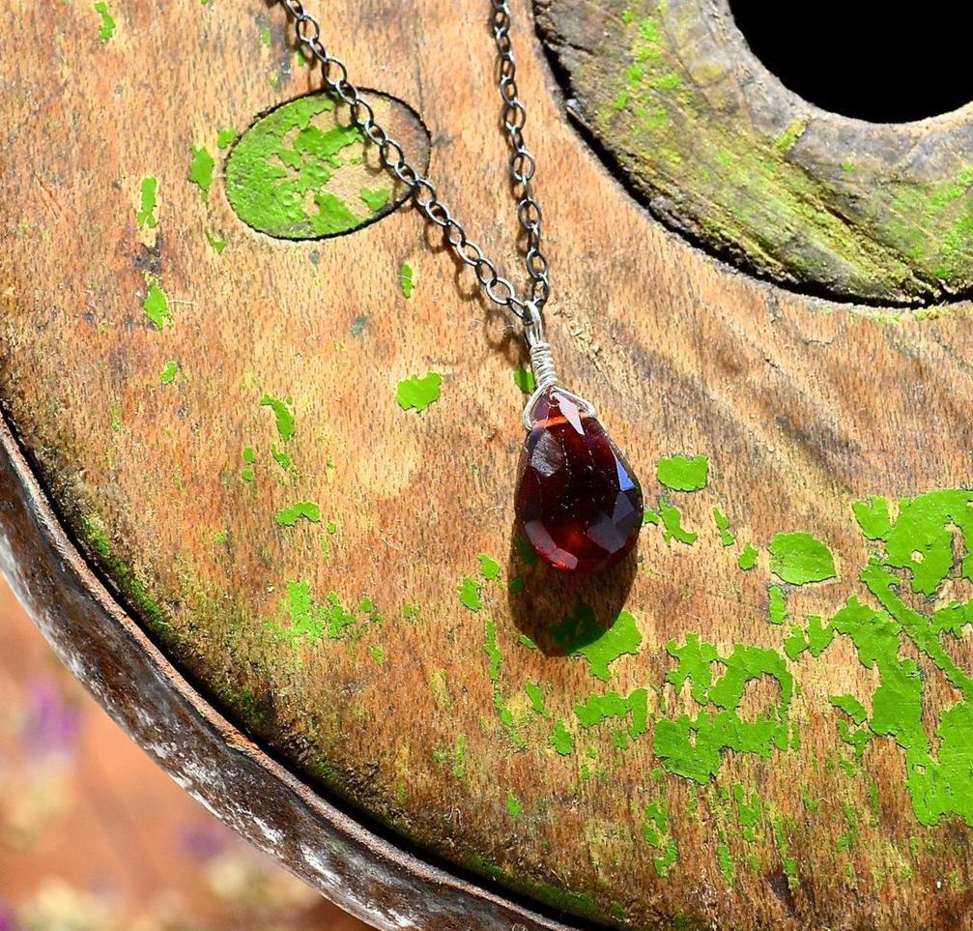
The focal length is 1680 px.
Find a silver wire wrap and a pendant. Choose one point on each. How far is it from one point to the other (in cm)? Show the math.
Silver wire wrap: at (543, 365), depth: about 15.9 cm
Pendant: at (572, 479), depth: about 15.5 cm
Gap across the image: about 1.1 cm
Depth gap = 15.9 - 15.5 = 0.4 cm
Distance = sqrt(gap across the image^2 + depth gap^2) = sqrt(1.1^2 + 0.4^2) = 1.2 cm
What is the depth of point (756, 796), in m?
0.156
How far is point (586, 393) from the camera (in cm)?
16.2
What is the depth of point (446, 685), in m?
0.158
